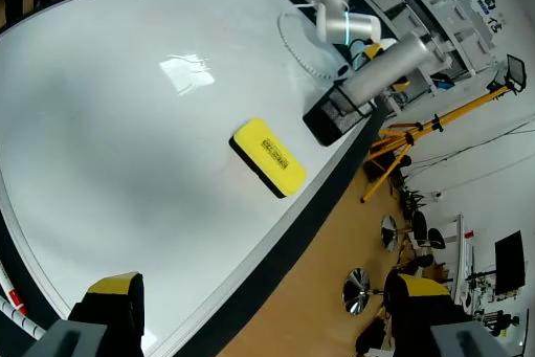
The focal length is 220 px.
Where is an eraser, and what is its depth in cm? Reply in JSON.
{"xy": [269, 157], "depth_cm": 28.1}
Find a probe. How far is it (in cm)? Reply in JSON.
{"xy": [383, 68], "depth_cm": 25.4}
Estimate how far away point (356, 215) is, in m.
1.695
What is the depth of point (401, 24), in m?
1.238
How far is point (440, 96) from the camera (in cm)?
160.3
